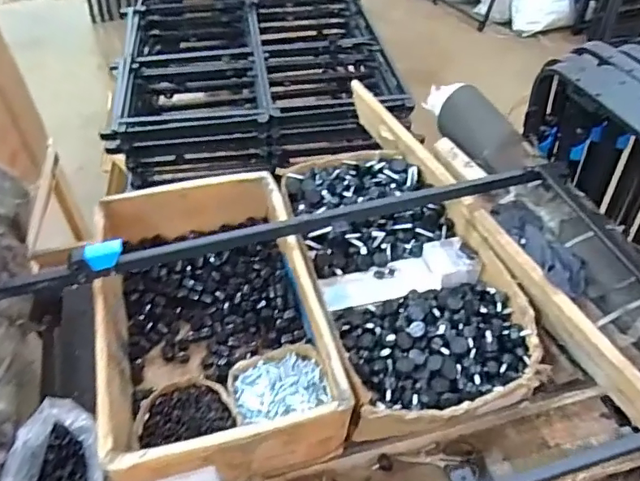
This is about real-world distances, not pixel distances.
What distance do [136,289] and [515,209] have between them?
746mm

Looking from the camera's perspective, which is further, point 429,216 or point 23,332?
point 429,216

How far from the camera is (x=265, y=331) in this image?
0.973m

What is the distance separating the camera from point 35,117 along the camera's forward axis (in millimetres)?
1286

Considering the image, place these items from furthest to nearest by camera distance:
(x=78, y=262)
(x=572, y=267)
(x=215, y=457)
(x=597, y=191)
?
(x=597, y=191)
(x=572, y=267)
(x=78, y=262)
(x=215, y=457)

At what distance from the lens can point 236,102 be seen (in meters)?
2.224

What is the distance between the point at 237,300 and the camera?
0.979 m

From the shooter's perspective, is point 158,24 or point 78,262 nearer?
point 78,262

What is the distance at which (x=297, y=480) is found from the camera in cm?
83.0

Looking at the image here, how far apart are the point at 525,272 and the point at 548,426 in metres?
0.279

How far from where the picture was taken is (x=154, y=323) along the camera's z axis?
951mm

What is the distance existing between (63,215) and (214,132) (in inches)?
23.32

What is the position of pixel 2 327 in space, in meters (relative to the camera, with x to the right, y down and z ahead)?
(-0.493, 0.135, 0.766)

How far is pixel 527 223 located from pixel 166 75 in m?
1.672

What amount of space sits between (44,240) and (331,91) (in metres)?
1.625

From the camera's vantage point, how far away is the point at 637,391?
0.759m

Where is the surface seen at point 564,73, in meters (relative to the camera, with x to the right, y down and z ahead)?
(0.429, -0.293, 0.933)

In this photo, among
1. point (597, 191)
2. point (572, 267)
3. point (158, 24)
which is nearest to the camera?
point (572, 267)

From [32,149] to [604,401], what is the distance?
1.363 m

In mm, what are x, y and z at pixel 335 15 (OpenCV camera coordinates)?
(72, -1055, 2430)

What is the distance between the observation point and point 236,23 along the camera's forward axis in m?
2.518

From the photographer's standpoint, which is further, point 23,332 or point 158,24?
point 158,24

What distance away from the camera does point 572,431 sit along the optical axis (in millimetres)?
929
